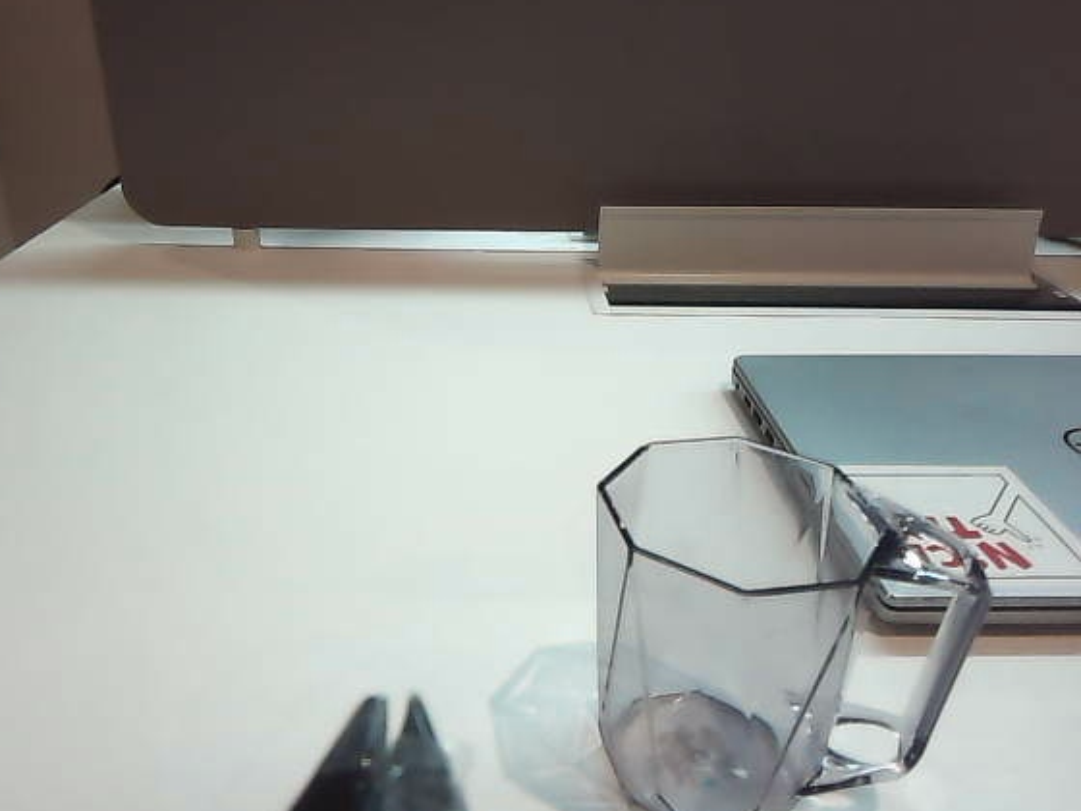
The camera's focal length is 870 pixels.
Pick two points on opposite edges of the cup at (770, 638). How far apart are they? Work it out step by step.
Real span ≈ 10.9 cm
Edge pixels: (599, 638), (971, 638)
Span in the image = 971 - 599 = 372 px
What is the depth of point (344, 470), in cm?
45.9
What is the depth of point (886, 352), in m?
0.600
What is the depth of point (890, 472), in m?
0.422
